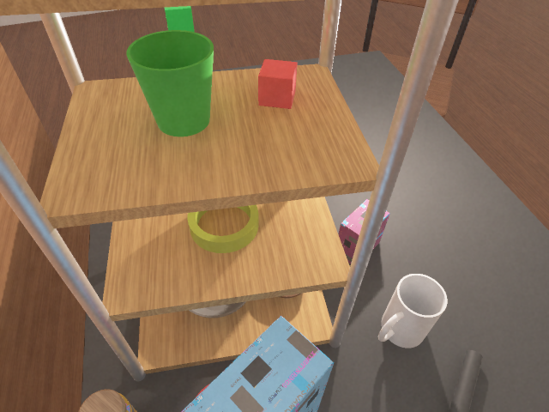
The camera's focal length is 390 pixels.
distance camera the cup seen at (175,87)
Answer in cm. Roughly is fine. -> 36 centimeters
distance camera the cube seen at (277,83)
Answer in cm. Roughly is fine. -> 43 centimeters
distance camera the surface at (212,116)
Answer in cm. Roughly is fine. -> 44 centimeters
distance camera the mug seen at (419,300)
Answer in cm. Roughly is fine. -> 66 centimeters
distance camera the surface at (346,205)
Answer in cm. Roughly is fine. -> 86 centimeters
